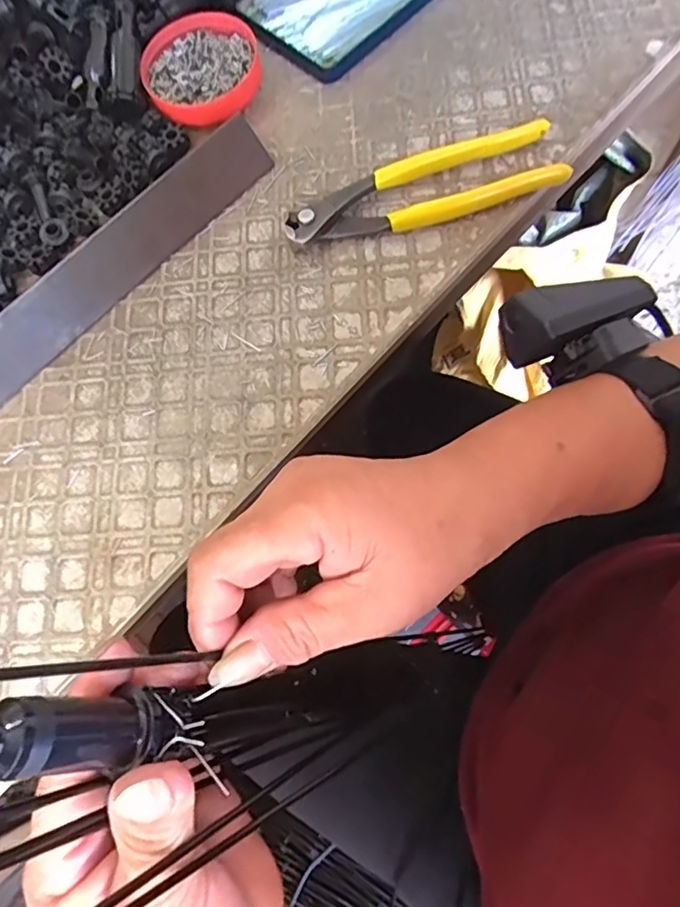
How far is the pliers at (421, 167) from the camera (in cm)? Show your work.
Opposite edges: (294, 243), (562, 163)
True size across the line of sight ≈ 16.8 cm
Size in the image = √((562 − 294)² + (243 − 163)²) = 280 px
Focal length ≈ 570 px
Depth = focal length × true size / size in the image = 570 × 16.8 / 280 = 34.2 cm
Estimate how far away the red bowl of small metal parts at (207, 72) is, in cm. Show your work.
Opposite edges: (139, 69), (262, 69)
True size across the line of sight ≈ 8.3 cm
Size in the image = 262 − 139 = 123 px
Depth = focal length × true size / size in the image = 570 × 8.3 / 123 = 38.5 cm
